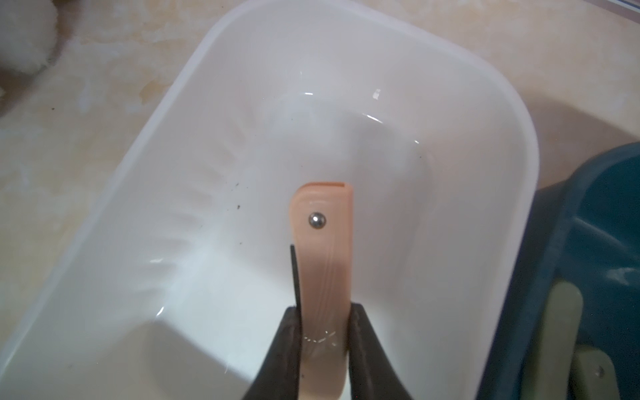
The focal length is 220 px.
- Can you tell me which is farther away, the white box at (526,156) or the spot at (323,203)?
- The white box at (526,156) lies farther out.
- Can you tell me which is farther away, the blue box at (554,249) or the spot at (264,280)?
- The spot at (264,280) lies farther out.
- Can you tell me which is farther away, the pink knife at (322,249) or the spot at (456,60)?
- The spot at (456,60) lies farther out.
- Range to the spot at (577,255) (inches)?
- Estimated at 5.8in.
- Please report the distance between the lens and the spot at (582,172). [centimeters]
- About 9.5cm.
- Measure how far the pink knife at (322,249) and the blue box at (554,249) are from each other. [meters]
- Approximately 0.093m.
